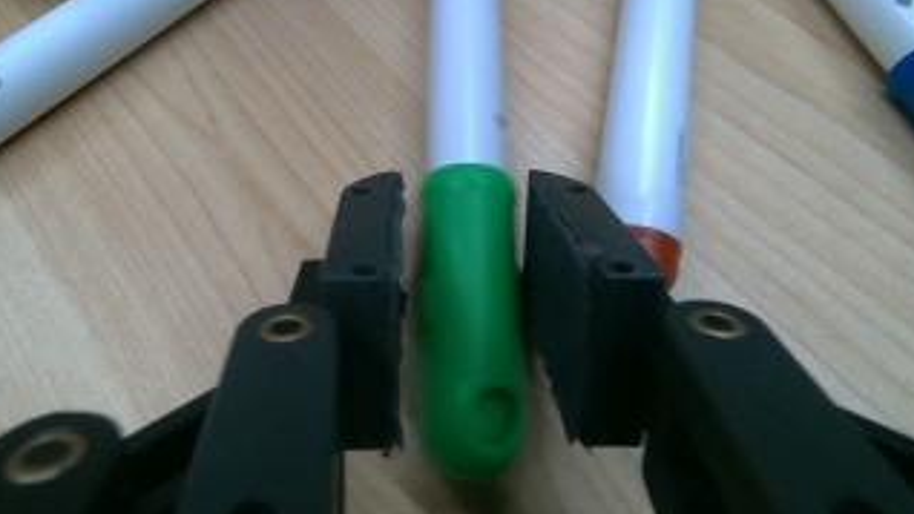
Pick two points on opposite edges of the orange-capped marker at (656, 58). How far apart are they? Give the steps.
Physical span ≈ 1.4 cm
Edge pixels: (615, 56), (689, 61)
Apparent span = √((689 - 615)² + (61 - 56)²) = 74 px
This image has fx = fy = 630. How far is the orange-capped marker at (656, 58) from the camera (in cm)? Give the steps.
Distance = focal length · physical span / apparent span = 630 · 1.4 / 74 = 11.9 cm
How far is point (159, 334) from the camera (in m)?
0.108
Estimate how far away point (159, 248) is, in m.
0.116
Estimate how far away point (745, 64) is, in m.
0.134
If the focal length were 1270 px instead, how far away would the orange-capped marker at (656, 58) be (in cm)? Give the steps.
Distance = focal length · physical span / apparent span = 1270 · 1.4 / 74 = 24.0 cm
